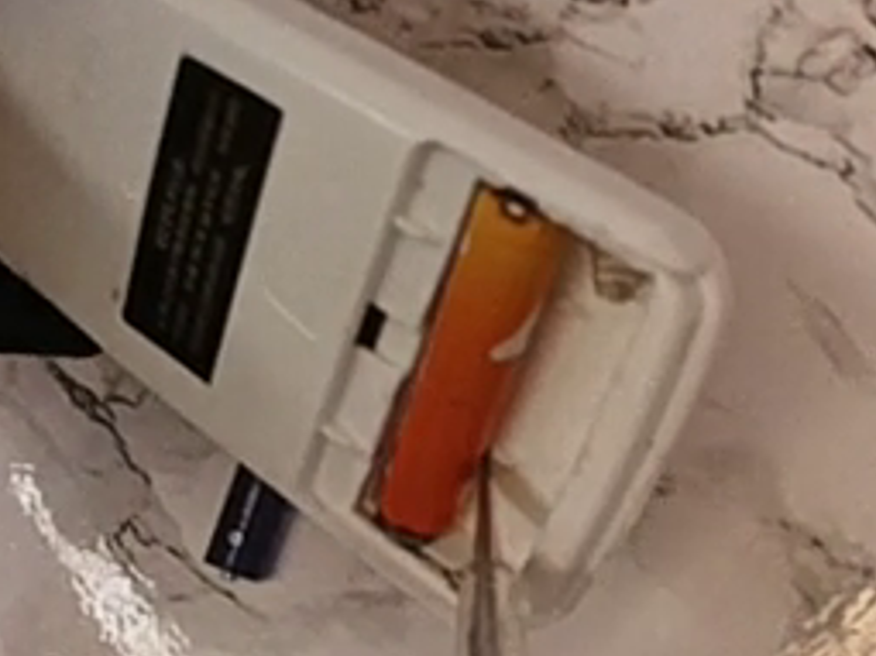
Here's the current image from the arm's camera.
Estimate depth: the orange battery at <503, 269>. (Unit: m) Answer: 0.12 m.
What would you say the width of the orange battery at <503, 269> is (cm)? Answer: 1 cm.
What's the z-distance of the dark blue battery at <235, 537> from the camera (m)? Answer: 0.19 m.
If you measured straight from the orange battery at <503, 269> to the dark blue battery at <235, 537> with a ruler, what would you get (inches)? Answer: 4 in.
